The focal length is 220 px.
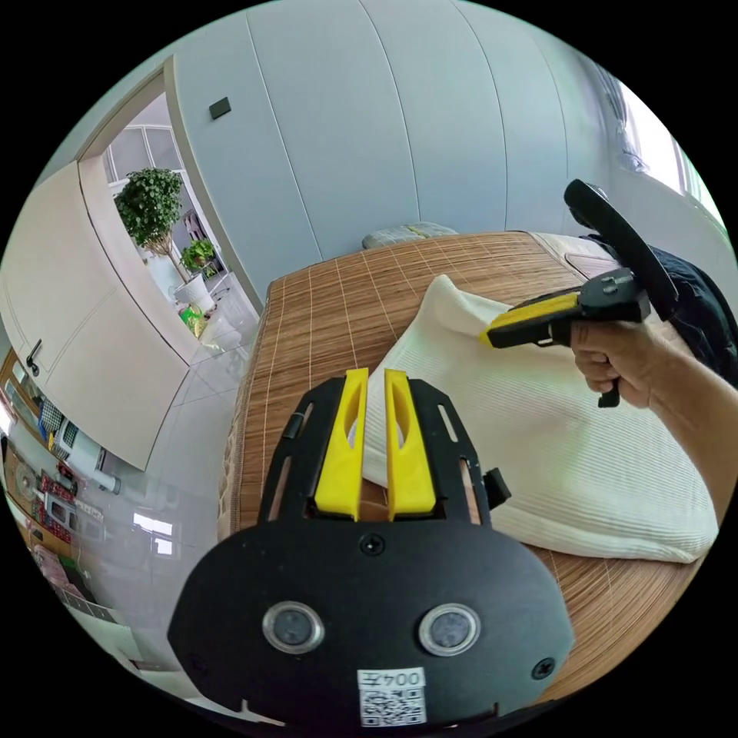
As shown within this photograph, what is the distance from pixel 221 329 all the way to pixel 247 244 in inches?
57.10

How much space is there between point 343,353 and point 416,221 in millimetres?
1202

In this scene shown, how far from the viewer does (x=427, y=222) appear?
102.3 centimetres

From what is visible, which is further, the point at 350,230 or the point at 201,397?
the point at 201,397

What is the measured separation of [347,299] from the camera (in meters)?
0.488

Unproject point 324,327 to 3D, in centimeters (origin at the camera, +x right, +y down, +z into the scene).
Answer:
(-10.5, -9.8, 43.9)

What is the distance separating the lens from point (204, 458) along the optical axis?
1085 mm

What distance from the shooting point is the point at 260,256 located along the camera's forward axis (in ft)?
3.769

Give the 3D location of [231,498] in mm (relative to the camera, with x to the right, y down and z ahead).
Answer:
(-208, 180, 245)

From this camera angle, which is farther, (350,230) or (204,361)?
(204,361)

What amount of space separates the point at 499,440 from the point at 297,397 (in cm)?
30.6

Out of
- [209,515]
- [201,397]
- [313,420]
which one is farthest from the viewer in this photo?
[201,397]

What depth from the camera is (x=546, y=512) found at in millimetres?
171

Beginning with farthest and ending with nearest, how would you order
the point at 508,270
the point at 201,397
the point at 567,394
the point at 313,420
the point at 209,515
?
1. the point at 201,397
2. the point at 209,515
3. the point at 508,270
4. the point at 567,394
5. the point at 313,420

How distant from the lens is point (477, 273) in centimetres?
47.8

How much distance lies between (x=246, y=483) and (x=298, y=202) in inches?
53.15

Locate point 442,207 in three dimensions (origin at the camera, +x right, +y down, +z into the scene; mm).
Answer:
(417, -1016, 1050)

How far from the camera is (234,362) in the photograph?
1.655 meters

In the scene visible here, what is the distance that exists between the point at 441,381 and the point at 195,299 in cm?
301.2

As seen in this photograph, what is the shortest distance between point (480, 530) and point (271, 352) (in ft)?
1.487

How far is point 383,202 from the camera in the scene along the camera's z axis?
101.8 centimetres

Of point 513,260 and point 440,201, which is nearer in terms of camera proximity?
point 513,260

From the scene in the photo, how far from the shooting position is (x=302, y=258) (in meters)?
1.219
